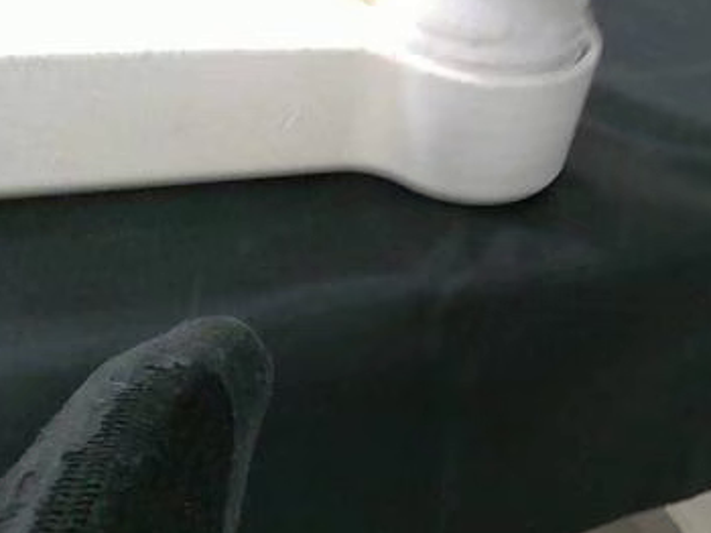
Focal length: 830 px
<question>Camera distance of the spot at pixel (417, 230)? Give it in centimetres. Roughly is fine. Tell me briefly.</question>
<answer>From where the picture was taken, the spot at pixel (417, 230) is about 24 centimetres away.</answer>
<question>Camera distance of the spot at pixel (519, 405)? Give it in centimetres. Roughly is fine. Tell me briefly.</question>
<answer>From where the picture was taken, the spot at pixel (519, 405) is about 24 centimetres away.</answer>
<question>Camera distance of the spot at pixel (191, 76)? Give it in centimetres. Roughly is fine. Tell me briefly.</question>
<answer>From where the picture was taken, the spot at pixel (191, 76) is about 22 centimetres away.</answer>
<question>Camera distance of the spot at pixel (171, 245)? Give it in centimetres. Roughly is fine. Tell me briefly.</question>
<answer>From where the picture was taken, the spot at pixel (171, 245) is about 23 centimetres away.</answer>
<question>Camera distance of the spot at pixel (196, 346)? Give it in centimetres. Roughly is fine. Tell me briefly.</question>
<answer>From where the picture was taken, the spot at pixel (196, 346) is about 9 centimetres away.</answer>
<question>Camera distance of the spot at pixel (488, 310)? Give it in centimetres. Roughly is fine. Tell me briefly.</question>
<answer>From where the picture was taken, the spot at pixel (488, 310) is about 22 centimetres away.</answer>
